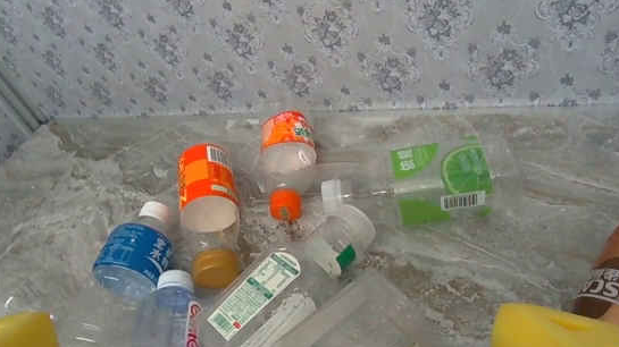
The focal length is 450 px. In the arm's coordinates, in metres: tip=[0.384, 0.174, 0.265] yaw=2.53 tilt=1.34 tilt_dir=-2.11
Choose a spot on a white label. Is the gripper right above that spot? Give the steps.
White label: pixel (279, 269)
Where the gripper would land: below the image
Gap right in the image ~ -0.052 m
Gap up in the image ~ 0.158 m
Image right, in the arm's axes = (cos(yaw), sin(yaw)) = (cos(2.53), sin(2.53)) = (-0.819, 0.574)
Image up, in the arm's axes = (-sin(yaw), cos(yaw)) = (-0.574, -0.819)
Move = gap right * image right + gap up * image up = -0.052 * (-0.819, 0.574) + 0.158 * (-0.574, -0.819) = (-0.048, -0.159) m
New position = tip + move = (0.384, 0.174) + (-0.048, -0.159) = (0.336, 0.015) m
Length of the move = sqrt((-0.048)**2 + (-0.159)**2) = 0.166 m
Lined up (within 0.02 m)? 0.166 >= 0.02, so no
